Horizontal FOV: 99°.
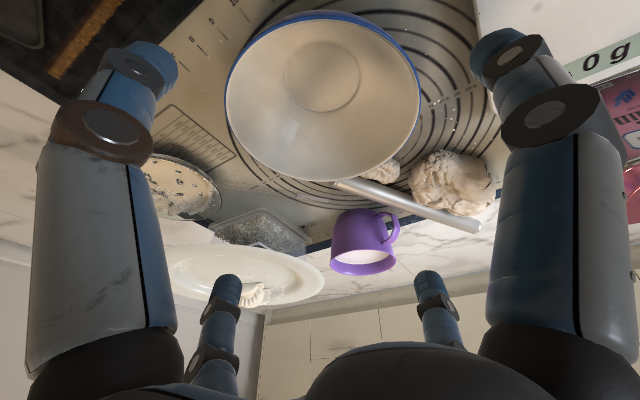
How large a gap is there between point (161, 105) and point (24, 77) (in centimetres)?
74.9

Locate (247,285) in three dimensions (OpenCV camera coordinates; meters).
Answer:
(-0.135, 0.160, 0.510)

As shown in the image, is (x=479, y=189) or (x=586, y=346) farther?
(x=479, y=189)

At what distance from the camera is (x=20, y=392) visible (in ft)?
4.297

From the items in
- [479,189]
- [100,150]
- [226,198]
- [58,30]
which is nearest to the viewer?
[100,150]

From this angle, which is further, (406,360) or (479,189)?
(479,189)

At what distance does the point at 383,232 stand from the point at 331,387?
1.279 ft

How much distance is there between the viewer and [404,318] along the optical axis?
1859mm

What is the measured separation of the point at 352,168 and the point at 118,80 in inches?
8.17

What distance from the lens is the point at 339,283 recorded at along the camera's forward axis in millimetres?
1993

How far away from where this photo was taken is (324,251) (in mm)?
1550

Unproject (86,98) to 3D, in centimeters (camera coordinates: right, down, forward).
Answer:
(-6.8, -2.9, 7.9)

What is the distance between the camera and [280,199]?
418mm

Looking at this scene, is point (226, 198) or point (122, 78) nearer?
point (122, 78)

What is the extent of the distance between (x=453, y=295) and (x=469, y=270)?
0.199m

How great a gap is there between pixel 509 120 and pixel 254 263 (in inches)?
16.22

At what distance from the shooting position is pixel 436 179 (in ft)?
1.077

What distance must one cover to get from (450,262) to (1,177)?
84.66 inches

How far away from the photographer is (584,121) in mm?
63

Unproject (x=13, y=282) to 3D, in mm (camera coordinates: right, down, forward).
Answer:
(-1574, 424, 1404)

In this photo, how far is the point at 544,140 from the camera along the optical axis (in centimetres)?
6.7

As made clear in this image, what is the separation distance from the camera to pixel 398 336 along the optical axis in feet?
5.985

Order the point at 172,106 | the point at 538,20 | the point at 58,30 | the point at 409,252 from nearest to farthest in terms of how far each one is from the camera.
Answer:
the point at 538,20
the point at 172,106
the point at 58,30
the point at 409,252
